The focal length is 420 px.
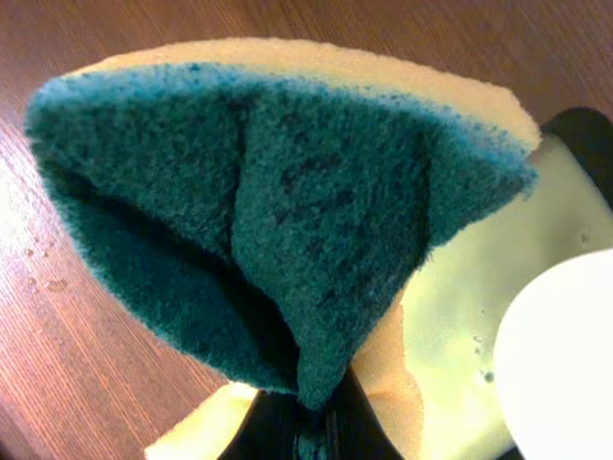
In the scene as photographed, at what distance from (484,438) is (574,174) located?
0.664 ft

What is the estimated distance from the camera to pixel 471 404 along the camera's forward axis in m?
0.293

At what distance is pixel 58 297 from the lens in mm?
288

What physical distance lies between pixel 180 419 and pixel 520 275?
0.862ft

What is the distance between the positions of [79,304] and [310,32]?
0.252 metres

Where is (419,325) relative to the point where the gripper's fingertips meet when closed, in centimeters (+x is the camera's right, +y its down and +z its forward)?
(8.0, 3.4, 19.9)

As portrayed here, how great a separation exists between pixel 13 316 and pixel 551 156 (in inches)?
15.67

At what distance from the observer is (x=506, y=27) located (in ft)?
0.998

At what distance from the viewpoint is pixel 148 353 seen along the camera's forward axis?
11.40 inches

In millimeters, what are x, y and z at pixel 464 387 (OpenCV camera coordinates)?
(113, 113, 293)

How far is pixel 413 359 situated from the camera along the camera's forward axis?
0.958 ft

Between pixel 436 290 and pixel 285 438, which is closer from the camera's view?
pixel 285 438

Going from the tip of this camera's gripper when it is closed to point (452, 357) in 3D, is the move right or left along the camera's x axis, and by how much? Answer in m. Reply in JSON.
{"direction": "right", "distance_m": 0.104}

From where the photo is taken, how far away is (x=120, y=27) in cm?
29.3

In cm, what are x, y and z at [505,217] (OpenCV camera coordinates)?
(14.4, -0.9, 29.7)

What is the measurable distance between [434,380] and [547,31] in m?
0.272

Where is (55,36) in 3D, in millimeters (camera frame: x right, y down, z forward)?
(-176, -136, 292)

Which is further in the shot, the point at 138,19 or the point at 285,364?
the point at 138,19

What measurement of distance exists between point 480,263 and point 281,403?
0.849 feet

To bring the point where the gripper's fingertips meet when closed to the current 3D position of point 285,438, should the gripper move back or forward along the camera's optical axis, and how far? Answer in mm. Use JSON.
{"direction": "back", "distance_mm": 34}

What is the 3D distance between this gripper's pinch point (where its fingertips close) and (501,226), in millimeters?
249

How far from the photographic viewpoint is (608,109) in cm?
30.5

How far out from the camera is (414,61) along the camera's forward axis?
301mm

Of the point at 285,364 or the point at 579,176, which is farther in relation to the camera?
the point at 579,176

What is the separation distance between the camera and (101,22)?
11.53 inches
